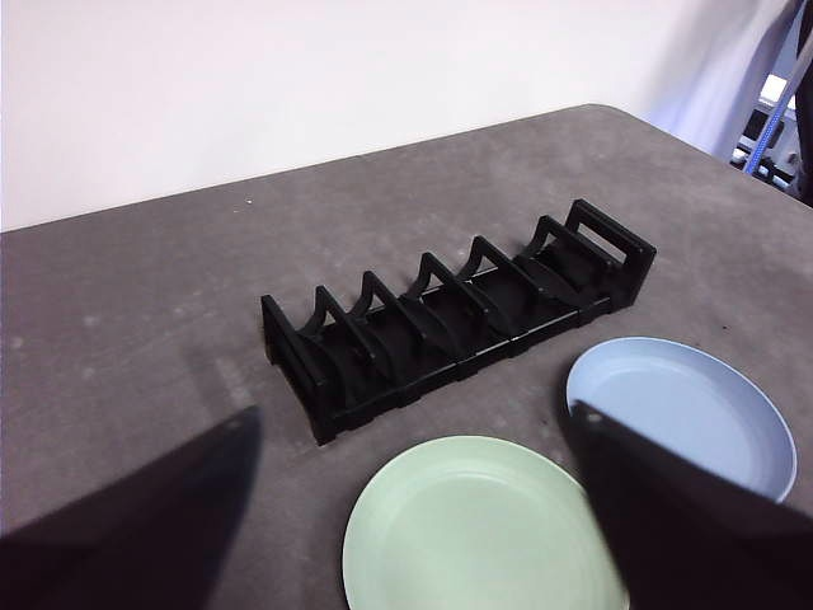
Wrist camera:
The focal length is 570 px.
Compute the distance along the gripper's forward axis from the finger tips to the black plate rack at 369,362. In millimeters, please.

317 mm.

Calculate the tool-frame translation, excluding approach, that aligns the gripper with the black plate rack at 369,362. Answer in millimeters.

Move the gripper 39 mm left and 140 mm down.

